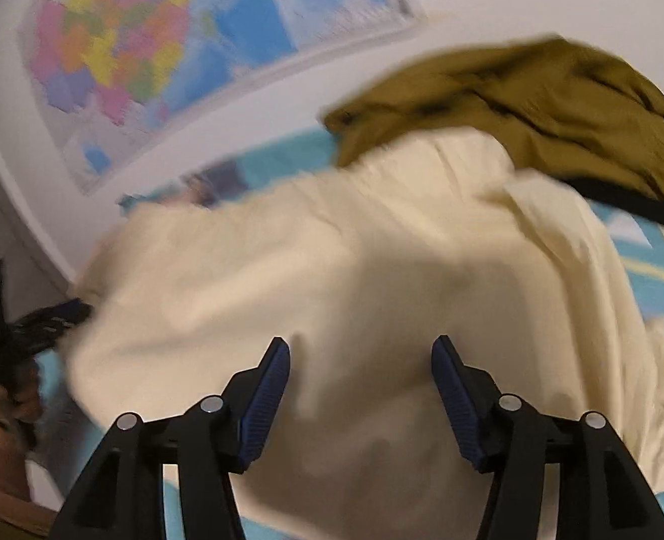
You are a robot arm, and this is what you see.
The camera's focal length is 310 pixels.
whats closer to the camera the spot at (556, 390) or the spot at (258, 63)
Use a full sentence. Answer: Between the spot at (556, 390) and the spot at (258, 63), the one that comes first in depth is the spot at (556, 390).
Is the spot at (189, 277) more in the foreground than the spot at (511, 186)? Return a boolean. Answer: False
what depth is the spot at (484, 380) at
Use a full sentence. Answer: The estimated depth of the spot at (484, 380) from the camera is 82 mm.
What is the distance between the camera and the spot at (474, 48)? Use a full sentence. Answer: The spot at (474, 48) sits 223 mm from the camera.
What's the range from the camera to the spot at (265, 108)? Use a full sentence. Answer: In camera coordinates, the spot at (265, 108) has a depth of 403 mm.
